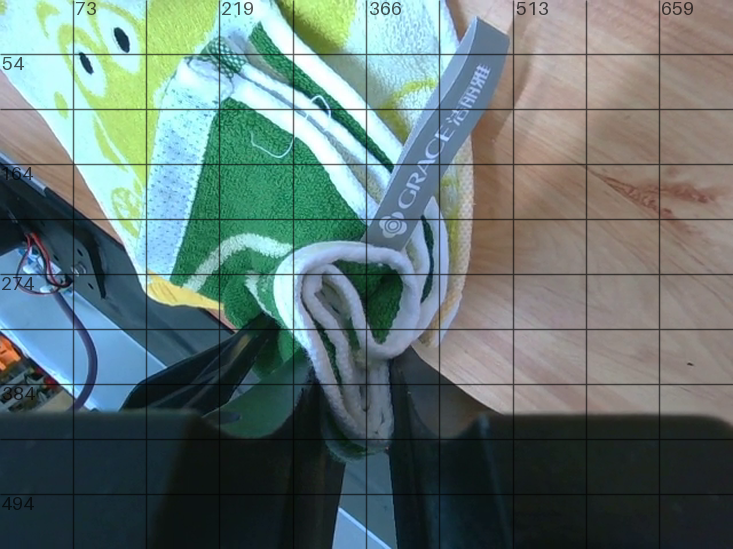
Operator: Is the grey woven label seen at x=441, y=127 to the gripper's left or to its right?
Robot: Right.
